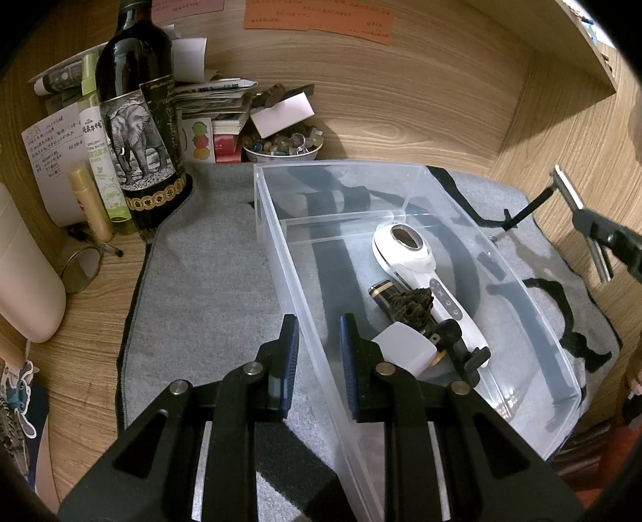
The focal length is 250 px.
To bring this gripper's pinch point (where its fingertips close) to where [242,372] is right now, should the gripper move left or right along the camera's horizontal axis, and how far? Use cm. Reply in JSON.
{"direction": "left", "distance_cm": 2.4}

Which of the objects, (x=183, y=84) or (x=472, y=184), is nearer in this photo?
(x=183, y=84)

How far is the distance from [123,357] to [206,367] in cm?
7.3

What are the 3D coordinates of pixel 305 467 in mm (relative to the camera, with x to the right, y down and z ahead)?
(-7, 128, 110)

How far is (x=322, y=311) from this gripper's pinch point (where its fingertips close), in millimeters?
54

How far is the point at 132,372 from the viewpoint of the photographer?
12.7 cm

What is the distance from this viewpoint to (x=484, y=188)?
337 mm

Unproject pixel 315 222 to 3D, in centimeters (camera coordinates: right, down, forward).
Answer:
(-0.1, -3.4, 23.7)

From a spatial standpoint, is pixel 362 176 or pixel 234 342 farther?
pixel 362 176

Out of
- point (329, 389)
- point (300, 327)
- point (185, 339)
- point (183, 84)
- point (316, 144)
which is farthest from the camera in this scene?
point (316, 144)

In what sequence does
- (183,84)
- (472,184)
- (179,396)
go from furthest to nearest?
(472,184), (183,84), (179,396)

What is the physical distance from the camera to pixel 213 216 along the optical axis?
0.23 meters

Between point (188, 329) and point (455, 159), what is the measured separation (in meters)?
0.47

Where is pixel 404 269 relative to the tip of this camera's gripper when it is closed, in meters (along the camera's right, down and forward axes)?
(0.070, -0.025, 0.058)

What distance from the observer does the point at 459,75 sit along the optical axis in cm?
25.5

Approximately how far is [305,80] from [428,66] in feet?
0.60

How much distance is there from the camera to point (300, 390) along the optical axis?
0.14 metres

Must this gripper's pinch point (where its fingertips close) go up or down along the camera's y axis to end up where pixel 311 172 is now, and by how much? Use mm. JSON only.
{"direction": "up", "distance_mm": 104}

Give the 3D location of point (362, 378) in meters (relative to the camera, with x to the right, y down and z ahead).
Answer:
(0.015, 0.040, 0.074)

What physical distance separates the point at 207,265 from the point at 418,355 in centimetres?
17.7

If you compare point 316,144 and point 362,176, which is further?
point 316,144

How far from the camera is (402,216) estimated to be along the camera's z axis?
258mm

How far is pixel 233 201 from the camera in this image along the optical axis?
24.3 centimetres

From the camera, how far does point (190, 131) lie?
0.696ft

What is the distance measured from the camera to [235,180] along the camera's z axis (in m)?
0.26

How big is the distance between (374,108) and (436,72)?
123 mm

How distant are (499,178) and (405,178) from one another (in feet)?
1.17
